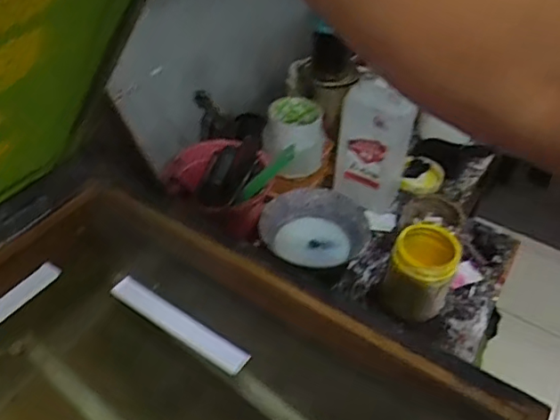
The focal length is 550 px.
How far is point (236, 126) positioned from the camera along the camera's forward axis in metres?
0.875

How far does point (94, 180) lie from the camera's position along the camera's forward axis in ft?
2.245

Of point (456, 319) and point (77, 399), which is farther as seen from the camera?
point (456, 319)

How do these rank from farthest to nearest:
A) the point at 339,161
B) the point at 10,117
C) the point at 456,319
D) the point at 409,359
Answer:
1. the point at 339,161
2. the point at 456,319
3. the point at 409,359
4. the point at 10,117

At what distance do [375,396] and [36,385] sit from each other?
1.212 ft

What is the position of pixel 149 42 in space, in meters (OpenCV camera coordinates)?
(-0.210, -0.269, 0.874)

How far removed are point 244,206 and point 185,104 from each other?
33.6cm

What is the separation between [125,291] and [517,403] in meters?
0.395

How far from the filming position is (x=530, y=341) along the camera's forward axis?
1589mm

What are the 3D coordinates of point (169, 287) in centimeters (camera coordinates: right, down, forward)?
(-15.1, 10.7, 74.7)

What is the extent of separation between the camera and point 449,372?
532mm

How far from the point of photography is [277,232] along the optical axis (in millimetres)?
799

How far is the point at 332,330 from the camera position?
583 mm

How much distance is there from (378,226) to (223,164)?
0.952 ft

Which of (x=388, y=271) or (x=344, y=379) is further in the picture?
(x=388, y=271)

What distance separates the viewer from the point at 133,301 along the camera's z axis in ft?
1.842

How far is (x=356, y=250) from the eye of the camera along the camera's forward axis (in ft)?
2.622

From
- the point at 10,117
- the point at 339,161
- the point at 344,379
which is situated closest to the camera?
the point at 10,117

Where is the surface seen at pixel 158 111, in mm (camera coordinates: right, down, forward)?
(-217, -176, 975)

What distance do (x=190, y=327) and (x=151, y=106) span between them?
538 millimetres

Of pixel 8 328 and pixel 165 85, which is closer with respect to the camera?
pixel 8 328

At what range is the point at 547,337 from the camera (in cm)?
160.6

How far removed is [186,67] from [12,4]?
0.646 metres
